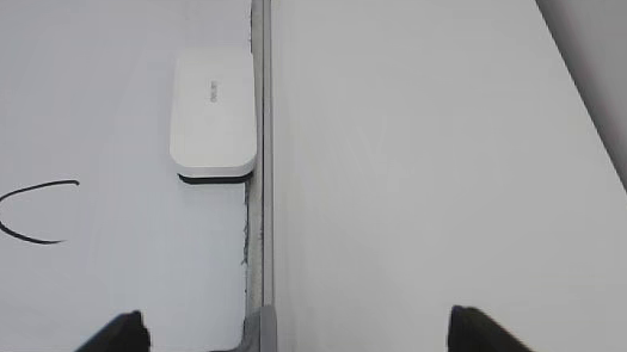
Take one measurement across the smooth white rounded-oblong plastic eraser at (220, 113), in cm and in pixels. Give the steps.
Actual size: about 6.2 cm
Endpoints: (171, 113), (254, 113)
Apparent size = 254 - 171 = 83 px
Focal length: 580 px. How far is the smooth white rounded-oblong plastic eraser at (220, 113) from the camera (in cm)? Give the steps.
Distance from the camera = focal length * actual size / apparent size = 580 * 6.2 / 83 = 43.3 cm
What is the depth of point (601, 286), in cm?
39.9
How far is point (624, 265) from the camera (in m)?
0.412
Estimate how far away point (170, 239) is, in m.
0.393
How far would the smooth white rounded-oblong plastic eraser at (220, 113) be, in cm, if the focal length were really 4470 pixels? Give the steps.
Distance from the camera = focal length * actual size / apparent size = 4470 * 6.2 / 83 = 333.9 cm
